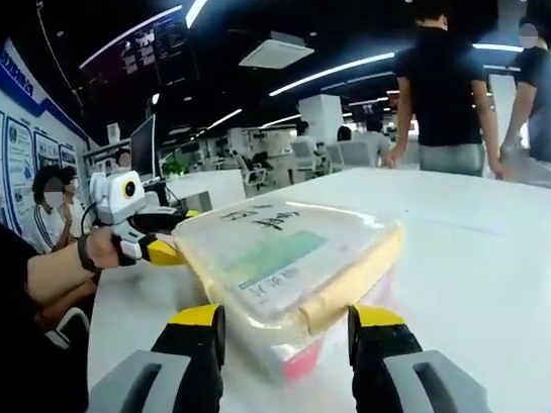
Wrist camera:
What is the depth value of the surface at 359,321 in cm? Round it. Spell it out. Eight centimetres
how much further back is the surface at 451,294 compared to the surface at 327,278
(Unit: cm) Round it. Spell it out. Five centimetres
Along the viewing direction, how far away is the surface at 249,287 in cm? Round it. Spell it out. Twelve centimetres
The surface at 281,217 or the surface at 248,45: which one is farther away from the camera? The surface at 248,45
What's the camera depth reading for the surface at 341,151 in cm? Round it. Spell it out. Two hundred fifty-two centimetres
